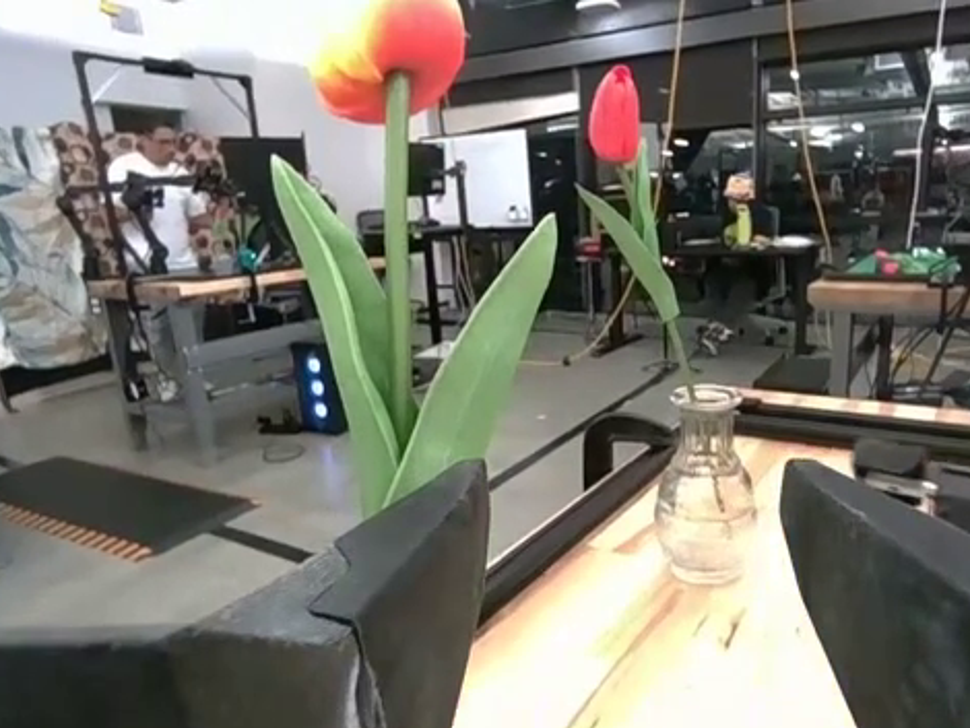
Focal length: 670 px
Q: Tell me the move, in the camera's own directions (left/right, up/down, forward/back), that brings the long leaf at pixel <368, 413> to where the broad green leaf at pixel <465, 403> is.
A: 0.7 inches to the right, then 0.1 inches up, then 0.1 inches forward
Q: I need the flower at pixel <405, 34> lined up with the gripper without moving the gripper. Should I move it left or right, as it appears in the image?
A: Right
Q: Along the camera's axes, how far is it from the broad green leaf at pixel <465, 403> to the thin green stem at pixel <395, 85> in each of left/right, up/down and forward/back?
A: 0.6 inches to the left, then 2.4 inches up, then 0.2 inches forward
Q: Should the flower go down or up in the frame in order to reach the long leaf at pixel <368, 413>?
A: Down
Q: Is the gripper's fingertip position short of the flower after moving 0.98 inches forward? (Y/N)
A: Y
